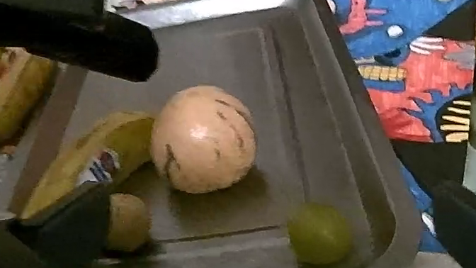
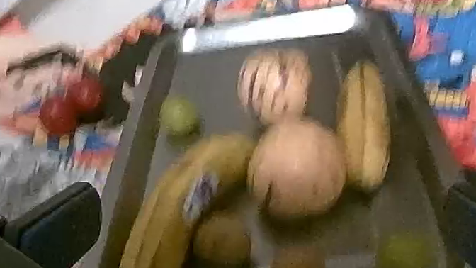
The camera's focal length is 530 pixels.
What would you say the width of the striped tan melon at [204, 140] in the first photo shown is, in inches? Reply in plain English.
Around 2.0 inches, I'd say.

